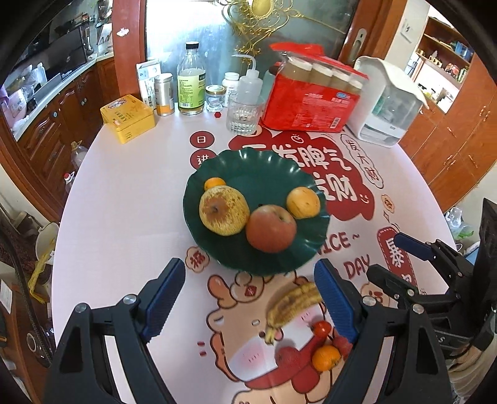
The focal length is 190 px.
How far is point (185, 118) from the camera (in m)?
0.440
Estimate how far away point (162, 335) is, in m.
0.196
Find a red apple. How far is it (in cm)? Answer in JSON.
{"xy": [271, 227], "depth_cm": 24.2}
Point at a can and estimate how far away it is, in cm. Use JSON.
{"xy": [163, 83], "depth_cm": 35.8}
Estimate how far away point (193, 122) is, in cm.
43.2
